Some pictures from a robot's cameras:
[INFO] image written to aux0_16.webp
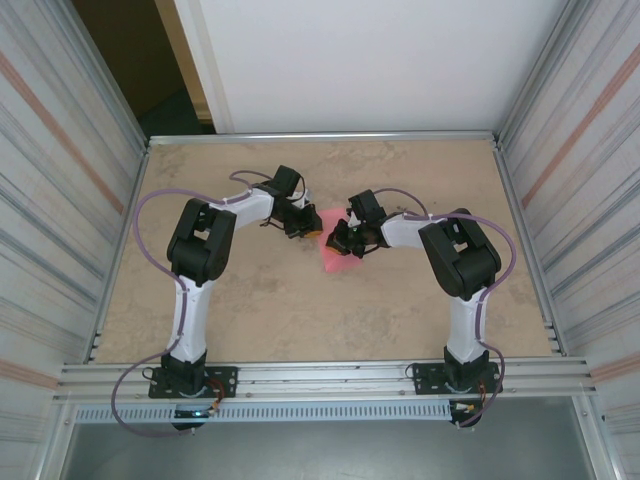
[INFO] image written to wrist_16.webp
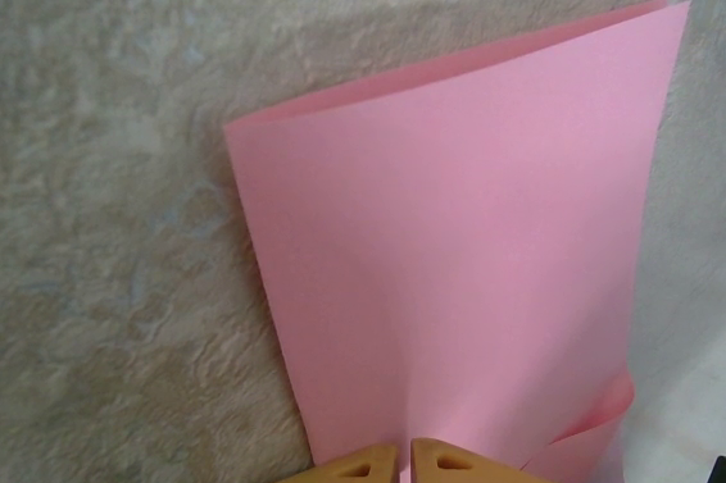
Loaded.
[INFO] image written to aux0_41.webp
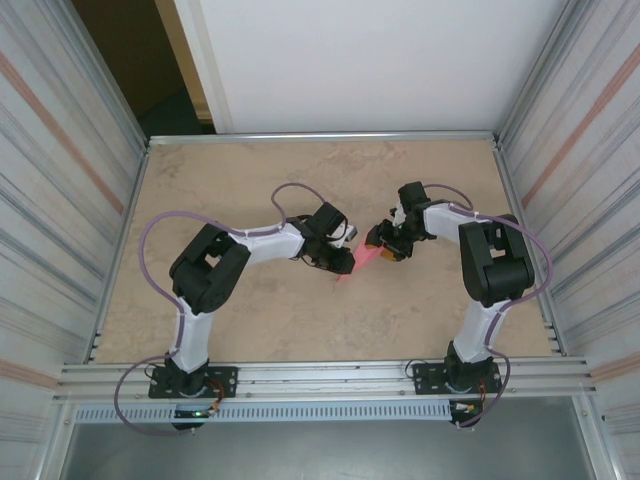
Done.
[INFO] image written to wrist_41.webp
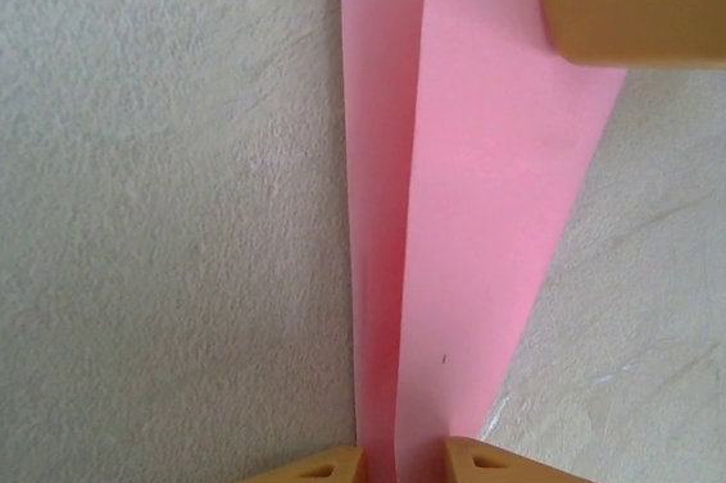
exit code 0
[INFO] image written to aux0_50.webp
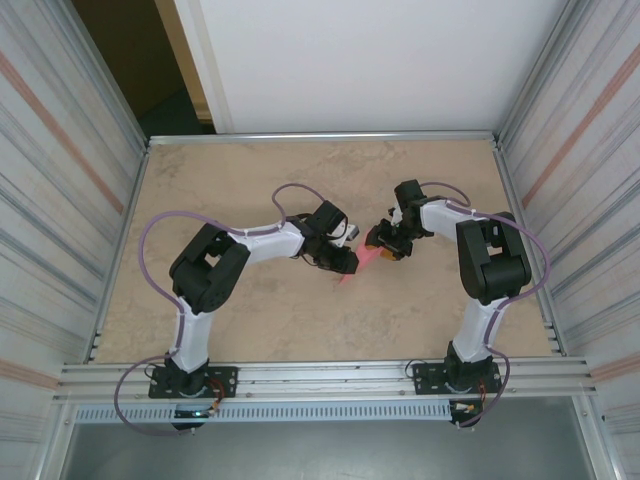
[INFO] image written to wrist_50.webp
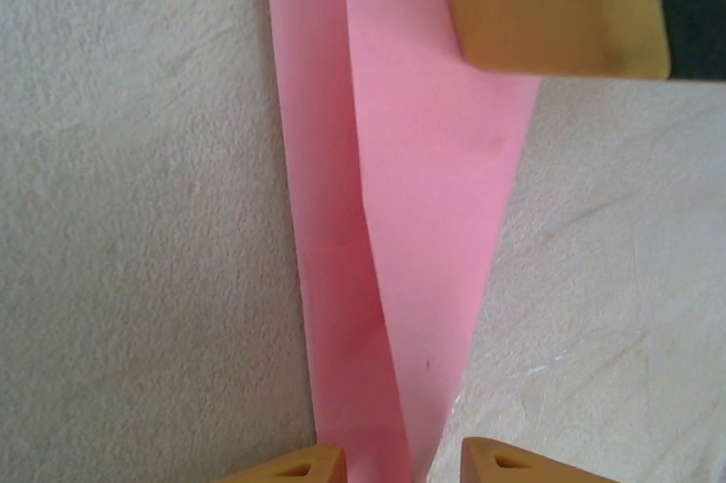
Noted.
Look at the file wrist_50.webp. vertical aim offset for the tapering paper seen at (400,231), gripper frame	4 cm up
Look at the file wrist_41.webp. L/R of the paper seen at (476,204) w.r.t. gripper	Right
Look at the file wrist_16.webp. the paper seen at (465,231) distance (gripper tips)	4 cm
